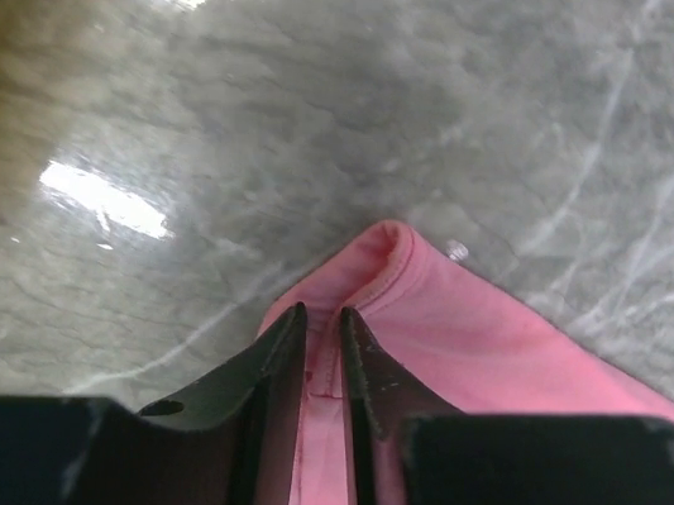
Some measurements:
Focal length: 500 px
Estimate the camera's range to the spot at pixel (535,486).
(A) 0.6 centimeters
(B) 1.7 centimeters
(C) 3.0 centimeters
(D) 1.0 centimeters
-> C
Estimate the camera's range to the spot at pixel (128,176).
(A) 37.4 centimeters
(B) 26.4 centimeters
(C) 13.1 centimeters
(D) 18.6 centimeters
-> C
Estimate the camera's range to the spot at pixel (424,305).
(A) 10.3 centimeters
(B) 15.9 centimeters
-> B
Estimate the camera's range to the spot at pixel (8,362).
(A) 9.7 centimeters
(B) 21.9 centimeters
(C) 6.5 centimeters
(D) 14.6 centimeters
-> D
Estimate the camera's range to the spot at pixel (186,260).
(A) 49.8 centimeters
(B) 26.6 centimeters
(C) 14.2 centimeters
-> C
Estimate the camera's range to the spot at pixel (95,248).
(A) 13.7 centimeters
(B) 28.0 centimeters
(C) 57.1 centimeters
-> A
